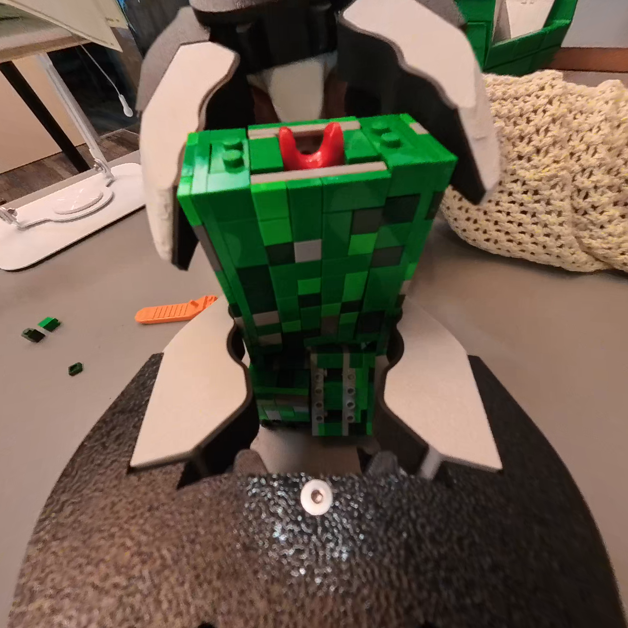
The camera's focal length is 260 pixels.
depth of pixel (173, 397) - 2.9 inches
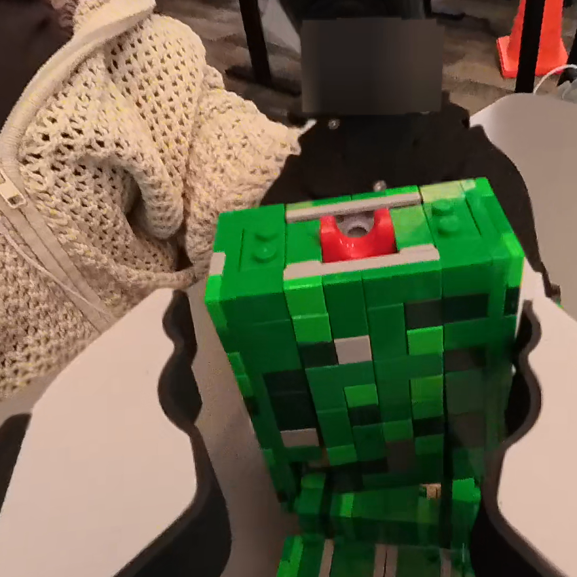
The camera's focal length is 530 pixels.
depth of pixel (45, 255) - 12.4 inches
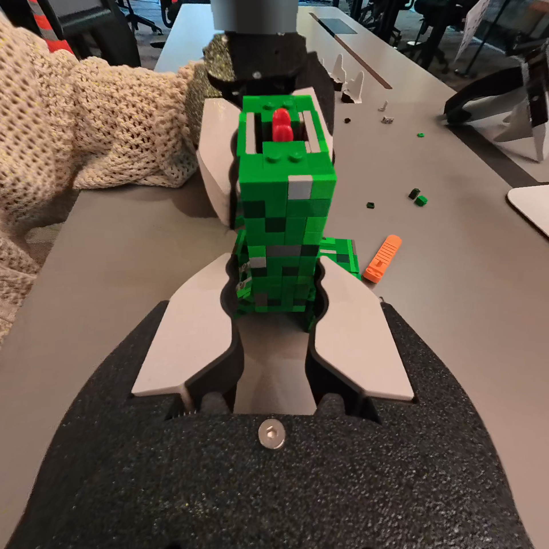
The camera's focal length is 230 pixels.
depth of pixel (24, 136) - 8.9 inches
